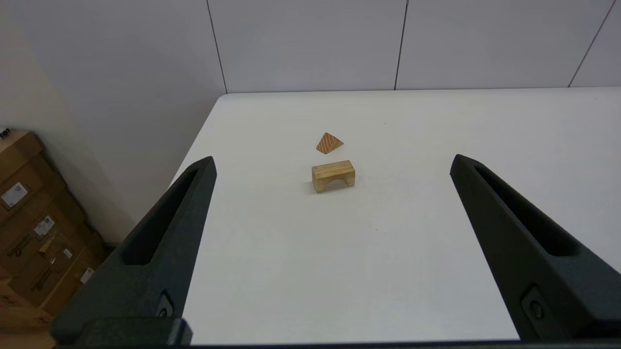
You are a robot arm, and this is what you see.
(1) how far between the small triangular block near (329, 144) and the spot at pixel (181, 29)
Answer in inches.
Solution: 16.5
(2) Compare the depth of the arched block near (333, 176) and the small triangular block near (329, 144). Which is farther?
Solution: small triangular block
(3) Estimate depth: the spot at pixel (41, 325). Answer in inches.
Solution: 39.9
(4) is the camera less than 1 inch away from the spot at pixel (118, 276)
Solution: no
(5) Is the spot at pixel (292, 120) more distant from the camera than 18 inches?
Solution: yes
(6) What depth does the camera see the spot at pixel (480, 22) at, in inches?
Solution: 25.0
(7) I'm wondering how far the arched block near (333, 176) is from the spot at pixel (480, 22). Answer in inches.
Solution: 18.9
